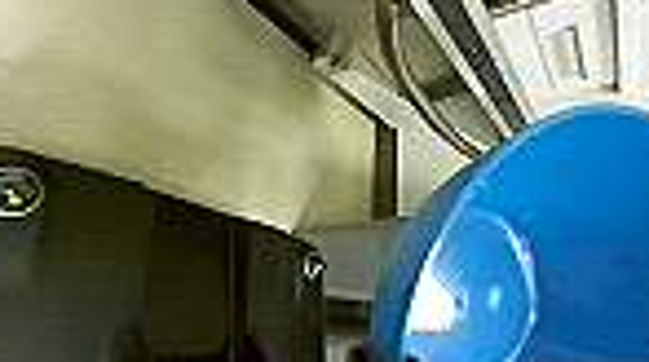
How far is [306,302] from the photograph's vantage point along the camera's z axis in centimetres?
79.2

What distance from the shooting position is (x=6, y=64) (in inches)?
27.66

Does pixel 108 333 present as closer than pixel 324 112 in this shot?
Yes

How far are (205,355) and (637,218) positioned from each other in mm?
587

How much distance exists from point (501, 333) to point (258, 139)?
1039 millimetres

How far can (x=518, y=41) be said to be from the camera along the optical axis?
43.88 inches

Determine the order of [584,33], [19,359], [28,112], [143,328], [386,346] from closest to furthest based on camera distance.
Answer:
1. [386,346]
2. [19,359]
3. [143,328]
4. [28,112]
5. [584,33]

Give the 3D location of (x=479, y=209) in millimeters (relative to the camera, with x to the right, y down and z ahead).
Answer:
(72, 13, 189)

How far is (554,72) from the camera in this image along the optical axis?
123.4cm

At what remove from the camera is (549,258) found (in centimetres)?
19.5

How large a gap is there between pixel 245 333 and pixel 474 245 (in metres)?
0.544

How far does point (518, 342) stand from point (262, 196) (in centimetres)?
100.9

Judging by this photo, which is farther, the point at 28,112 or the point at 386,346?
the point at 28,112

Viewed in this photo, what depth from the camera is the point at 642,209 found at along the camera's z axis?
0.567 ft

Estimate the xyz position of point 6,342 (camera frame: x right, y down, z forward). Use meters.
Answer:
(-0.332, 0.168, 0.401)

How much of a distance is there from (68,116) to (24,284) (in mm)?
461

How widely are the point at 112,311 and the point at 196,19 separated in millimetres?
803

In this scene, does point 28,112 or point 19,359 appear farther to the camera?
point 28,112

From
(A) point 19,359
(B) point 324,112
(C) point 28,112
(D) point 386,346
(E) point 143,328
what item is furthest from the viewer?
(B) point 324,112

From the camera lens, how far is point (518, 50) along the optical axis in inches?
45.33

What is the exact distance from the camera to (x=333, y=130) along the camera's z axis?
58.88 inches

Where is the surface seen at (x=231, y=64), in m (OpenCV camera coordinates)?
(-0.259, -0.326, 1.114)

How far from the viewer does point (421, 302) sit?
18.4 centimetres
